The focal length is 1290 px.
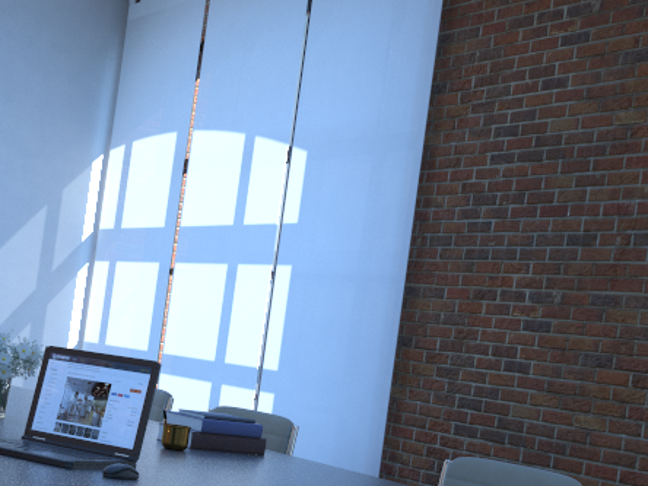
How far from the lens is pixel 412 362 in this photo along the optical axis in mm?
6684

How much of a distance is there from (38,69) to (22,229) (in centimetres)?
121

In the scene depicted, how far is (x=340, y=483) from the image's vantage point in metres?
3.69

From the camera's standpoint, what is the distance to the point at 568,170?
6.04m

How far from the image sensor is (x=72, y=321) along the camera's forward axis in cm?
979

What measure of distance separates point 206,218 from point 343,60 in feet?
5.18

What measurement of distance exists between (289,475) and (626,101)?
9.24 feet

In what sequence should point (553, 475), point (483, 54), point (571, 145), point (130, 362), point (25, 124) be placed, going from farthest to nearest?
point (25, 124) → point (483, 54) → point (571, 145) → point (553, 475) → point (130, 362)

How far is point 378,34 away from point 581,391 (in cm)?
248

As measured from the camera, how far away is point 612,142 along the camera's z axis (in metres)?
5.86

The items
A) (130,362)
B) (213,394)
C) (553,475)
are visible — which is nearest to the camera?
(130,362)

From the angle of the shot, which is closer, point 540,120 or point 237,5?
point 540,120

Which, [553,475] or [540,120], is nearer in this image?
[553,475]

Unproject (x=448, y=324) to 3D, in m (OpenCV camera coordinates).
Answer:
(0.61, 0.41, 6.51)

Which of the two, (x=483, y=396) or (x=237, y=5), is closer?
(x=483, y=396)

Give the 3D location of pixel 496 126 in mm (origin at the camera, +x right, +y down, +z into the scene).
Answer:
(826, -560, 6475)

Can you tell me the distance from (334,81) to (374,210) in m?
0.93

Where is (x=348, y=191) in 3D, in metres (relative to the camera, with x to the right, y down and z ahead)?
(0.13, -0.28, 7.25)

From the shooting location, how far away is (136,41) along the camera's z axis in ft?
32.1

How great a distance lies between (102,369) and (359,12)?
4.43m

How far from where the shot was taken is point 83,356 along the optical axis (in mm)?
3436

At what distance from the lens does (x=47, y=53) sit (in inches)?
381

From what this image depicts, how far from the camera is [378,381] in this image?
266 inches
